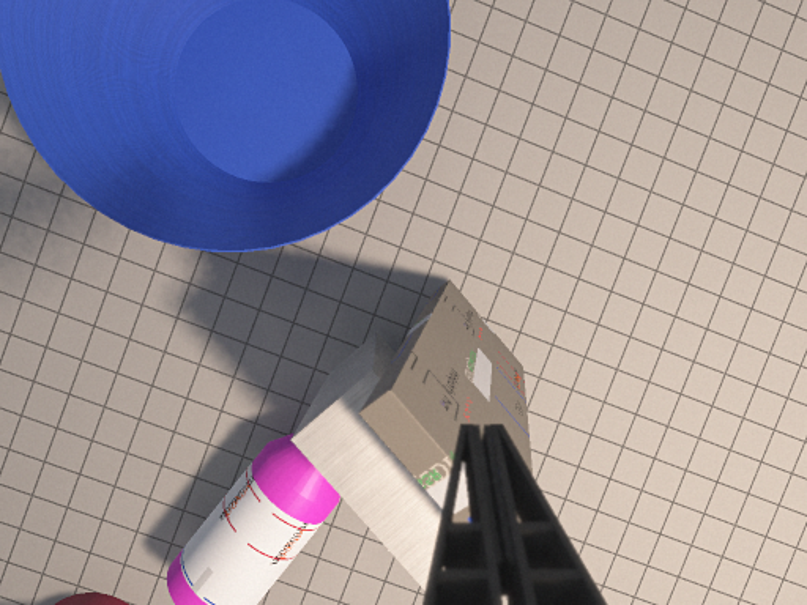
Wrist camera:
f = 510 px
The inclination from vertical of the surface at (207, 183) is 31 deg.
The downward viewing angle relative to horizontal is 87 deg.
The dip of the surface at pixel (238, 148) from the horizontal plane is 0 deg.
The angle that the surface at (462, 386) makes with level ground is 72 deg.
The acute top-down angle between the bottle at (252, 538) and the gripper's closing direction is 51 deg.
